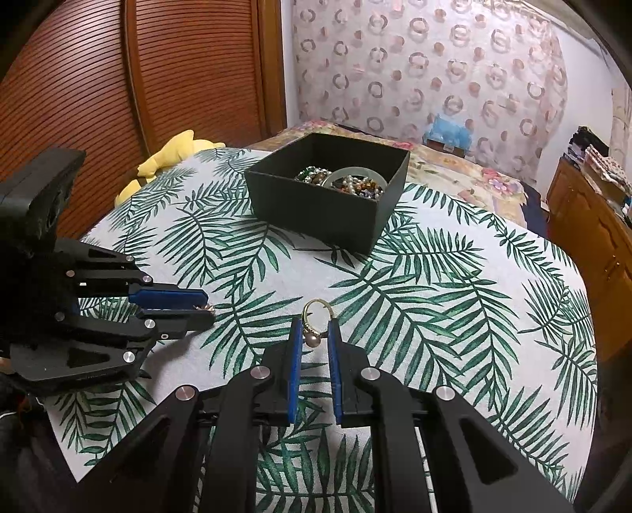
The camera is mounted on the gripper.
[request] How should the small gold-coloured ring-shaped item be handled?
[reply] Grip it gently to avoid bending it
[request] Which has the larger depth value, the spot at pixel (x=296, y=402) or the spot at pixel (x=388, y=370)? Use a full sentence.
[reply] In this photo, of the spot at pixel (x=296, y=402) and the spot at pixel (x=388, y=370), the more distant one is the spot at pixel (x=388, y=370).
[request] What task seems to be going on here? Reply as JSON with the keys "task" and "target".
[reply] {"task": "moving a piece of jewellery to or from a box", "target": "dark open-topped box"}
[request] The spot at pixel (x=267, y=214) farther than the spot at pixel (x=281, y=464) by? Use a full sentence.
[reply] Compared with the spot at pixel (x=281, y=464), the spot at pixel (x=267, y=214) is farther from the lens by 0.133 m.
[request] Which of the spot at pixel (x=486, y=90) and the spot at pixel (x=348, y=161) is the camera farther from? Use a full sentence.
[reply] Between the spot at pixel (x=486, y=90) and the spot at pixel (x=348, y=161), the one lying at greater depth is the spot at pixel (x=486, y=90).
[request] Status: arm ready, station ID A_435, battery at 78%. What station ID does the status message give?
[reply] The station ID is A_435.
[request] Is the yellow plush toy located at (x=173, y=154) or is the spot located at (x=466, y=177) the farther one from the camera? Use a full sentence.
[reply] Depth comparison of the yellow plush toy located at (x=173, y=154) and the spot located at (x=466, y=177): the farther is the spot located at (x=466, y=177).
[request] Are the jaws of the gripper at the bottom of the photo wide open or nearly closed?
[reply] Nearly closed
